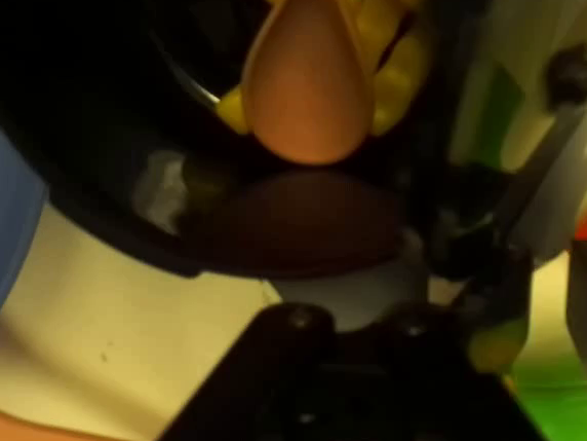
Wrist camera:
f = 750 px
The distance from the camera to pixel [134, 391] comes out to 0.243m.
In this image, the depth of pixel [42, 229] is roughly 0.228m.
From where the picture was taken, pixel [135, 286] is about 0.232m away.
